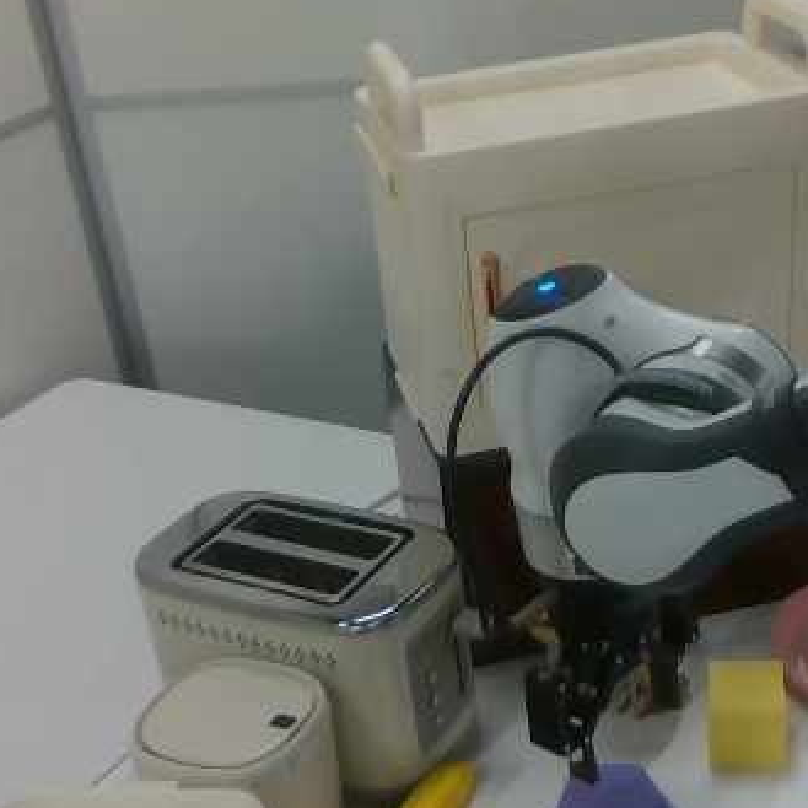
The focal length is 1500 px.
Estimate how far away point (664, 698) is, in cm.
105.8
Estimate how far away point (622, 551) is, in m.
0.76
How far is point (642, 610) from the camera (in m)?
0.94
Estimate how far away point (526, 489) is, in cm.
88.8
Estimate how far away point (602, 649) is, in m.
0.97
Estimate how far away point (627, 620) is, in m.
0.94
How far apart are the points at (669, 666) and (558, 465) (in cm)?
29.9
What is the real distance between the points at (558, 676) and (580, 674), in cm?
1.6
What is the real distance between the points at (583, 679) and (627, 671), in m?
0.04
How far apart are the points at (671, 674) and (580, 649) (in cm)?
10.9
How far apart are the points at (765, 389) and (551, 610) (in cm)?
22.0
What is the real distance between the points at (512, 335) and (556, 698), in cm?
24.3
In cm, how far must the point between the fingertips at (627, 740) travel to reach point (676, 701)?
4.5
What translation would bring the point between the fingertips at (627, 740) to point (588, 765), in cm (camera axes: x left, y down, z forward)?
3.0, 1.1, -4.2
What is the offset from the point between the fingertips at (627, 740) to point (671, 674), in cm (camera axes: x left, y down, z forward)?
-3.0, -4.6, -0.3
